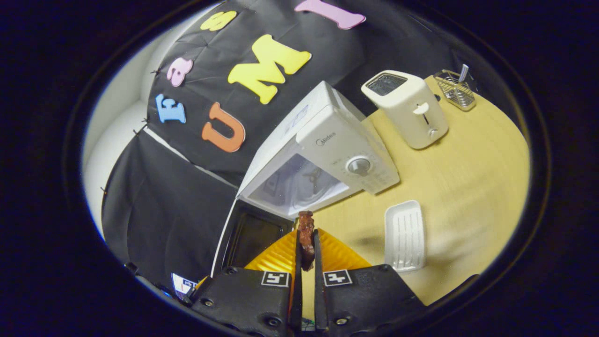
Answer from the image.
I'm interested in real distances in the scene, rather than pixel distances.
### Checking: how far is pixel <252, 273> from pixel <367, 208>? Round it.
The straight-line distance between pixel <252, 273> and pixel <367, 208> is 0.35 metres.

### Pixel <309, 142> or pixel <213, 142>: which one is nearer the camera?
Between pixel <309, 142> and pixel <213, 142>, the one more in the foreground is pixel <309, 142>.

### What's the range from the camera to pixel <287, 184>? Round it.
Pixel <287, 184> sits 0.59 metres from the camera.

